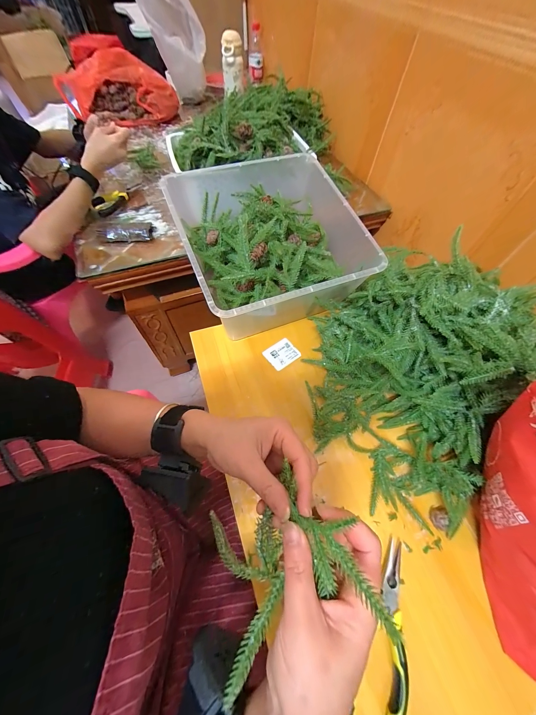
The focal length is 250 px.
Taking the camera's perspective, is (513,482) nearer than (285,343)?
Yes

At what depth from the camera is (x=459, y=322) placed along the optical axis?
346 millimetres

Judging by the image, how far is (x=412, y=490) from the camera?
36.0 centimetres

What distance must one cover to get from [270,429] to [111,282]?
0.527 m

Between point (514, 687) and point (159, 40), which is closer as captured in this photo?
point (514, 687)

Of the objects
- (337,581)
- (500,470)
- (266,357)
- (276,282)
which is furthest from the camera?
(266,357)

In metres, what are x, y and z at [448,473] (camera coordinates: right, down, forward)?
(0.240, 0.153, 0.331)

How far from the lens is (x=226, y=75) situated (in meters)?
1.058

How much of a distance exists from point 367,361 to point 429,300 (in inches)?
4.63

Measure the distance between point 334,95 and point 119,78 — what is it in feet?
2.954

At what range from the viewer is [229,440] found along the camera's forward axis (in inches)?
8.75

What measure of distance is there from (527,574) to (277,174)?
0.714 m

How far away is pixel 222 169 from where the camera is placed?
478 mm

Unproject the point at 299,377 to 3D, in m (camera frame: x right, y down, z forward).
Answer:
(0.055, 0.036, 0.444)

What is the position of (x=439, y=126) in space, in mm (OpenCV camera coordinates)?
(360, -486, 524)

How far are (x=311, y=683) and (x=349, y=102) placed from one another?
1.754m

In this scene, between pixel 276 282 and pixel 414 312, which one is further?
pixel 276 282

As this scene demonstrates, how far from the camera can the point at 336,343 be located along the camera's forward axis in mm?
419

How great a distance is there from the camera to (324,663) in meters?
0.140

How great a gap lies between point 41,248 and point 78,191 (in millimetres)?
163

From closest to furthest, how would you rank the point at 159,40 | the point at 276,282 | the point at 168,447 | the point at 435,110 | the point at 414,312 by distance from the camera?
the point at 168,447 < the point at 414,312 < the point at 276,282 < the point at 435,110 < the point at 159,40

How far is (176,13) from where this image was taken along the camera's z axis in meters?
0.914

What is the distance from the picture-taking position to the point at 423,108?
20.86 inches
